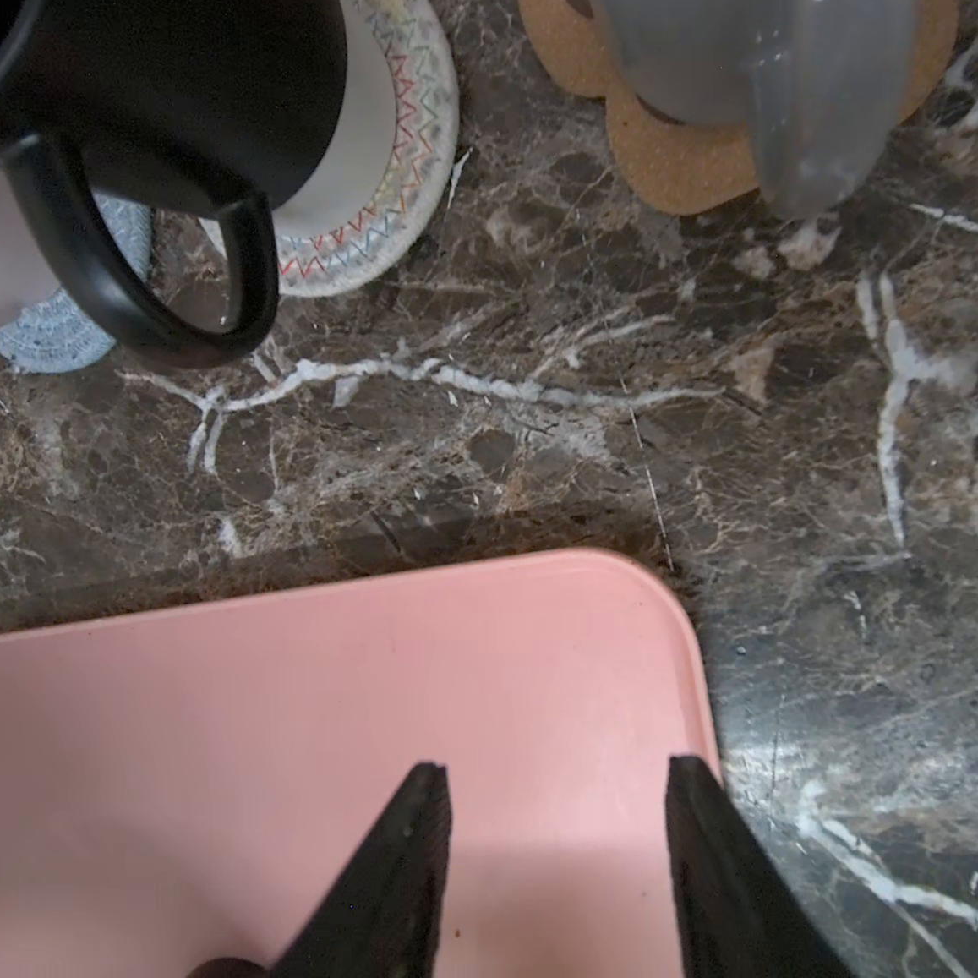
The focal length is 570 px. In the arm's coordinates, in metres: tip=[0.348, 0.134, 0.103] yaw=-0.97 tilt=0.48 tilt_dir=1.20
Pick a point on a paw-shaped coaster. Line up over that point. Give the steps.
Paw-shaped coaster: pixel (679, 155)
Going straight down, the gripper lands at: (632, 615)
Error right in the image ≈ 0.013 m
Error up in the image ≈ 0.127 m
Image right, in the arm's axes = (cos(yaw), sin(yaw)) = (cos(-0.97), sin(-0.97)) = (0.565, -0.825)
Image up, in the arm's axes = (-sin(yaw), cos(yaw)) = (0.825, 0.565)
Move = error right × image right + error up × image up = 0.013 × (0.565, -0.825) + 0.127 × (0.825, 0.565) = (0.112, 0.061) m
Goal = tip + move = (0.348, 0.134) + (0.112, 0.061) = (0.460, 0.195) m
Distance to move = √(0.112² + 0.061²) = 0.128 m
Lined up before the move (within 0.02 m)? 0.128 ≥ 0.02, so no
